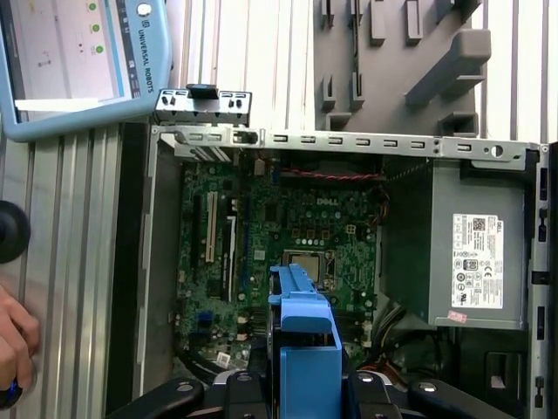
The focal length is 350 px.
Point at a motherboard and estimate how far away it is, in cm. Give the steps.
Pixel: (255, 216)
Endpoints: (180, 259), (375, 269)
Apparent size = sqrt((375 - 180)**2 + (269 - 259)**2) = 195 px
True size ~ 24.1 cm
Depth = focal length * true size / apparent size = 350 * 24.1 / 195 = 43.3 cm
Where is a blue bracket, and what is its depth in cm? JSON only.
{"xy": [310, 368], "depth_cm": 11.1}
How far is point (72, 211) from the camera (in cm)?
45.0
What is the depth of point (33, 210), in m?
0.45
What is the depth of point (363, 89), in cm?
44.0
